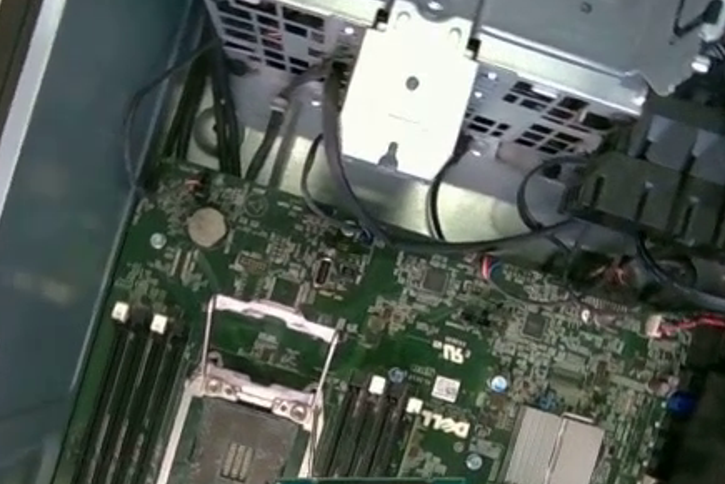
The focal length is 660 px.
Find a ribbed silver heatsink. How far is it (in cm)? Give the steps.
Location: (554, 453)
Edge pixels: (512, 441), (593, 466)
Span in the image = sqrt((593 - 512)^2 + (466 - 441)^2) = 85 px
Physical span ≈ 4.5 cm
Distance from the camera = focal length * physical span / span in the image = 660 * 4.5 / 85 = 34.9 cm
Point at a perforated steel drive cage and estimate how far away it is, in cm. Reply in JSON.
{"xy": [519, 10], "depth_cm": 26.9}
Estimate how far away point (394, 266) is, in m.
0.353
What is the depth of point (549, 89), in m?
0.276
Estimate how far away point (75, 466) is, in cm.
34.7
